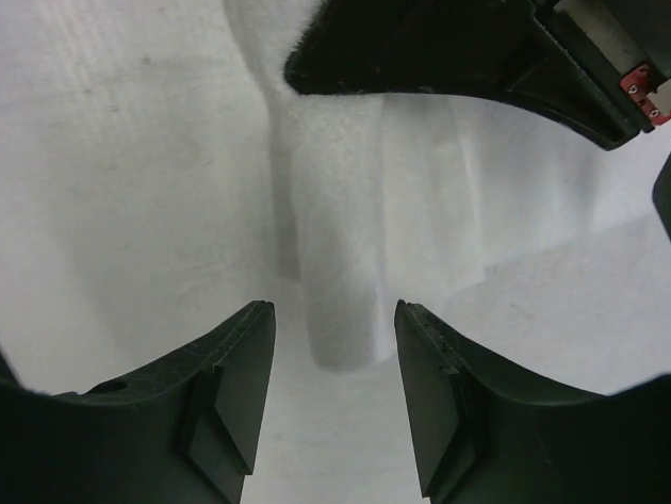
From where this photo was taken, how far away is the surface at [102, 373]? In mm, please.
224 millimeters
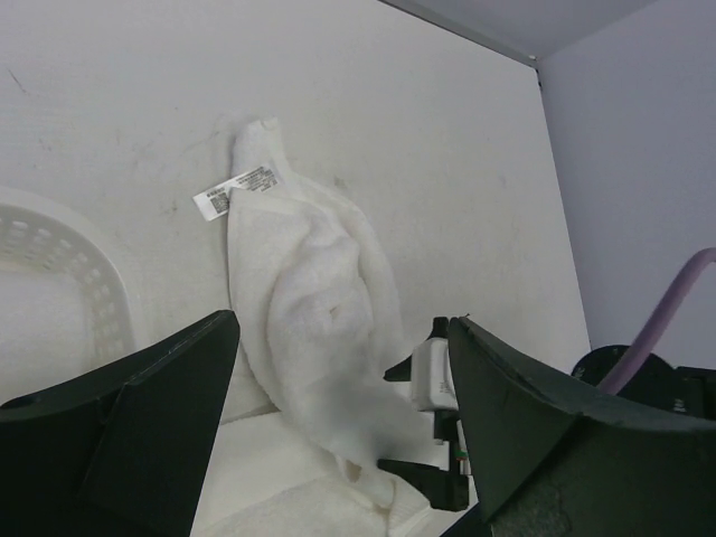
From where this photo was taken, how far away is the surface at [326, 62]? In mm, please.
513 millimeters
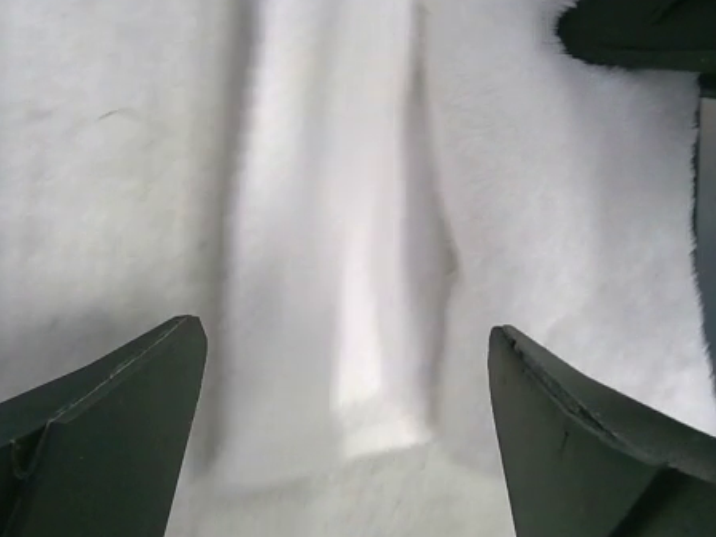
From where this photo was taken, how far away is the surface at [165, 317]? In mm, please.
173 millimeters
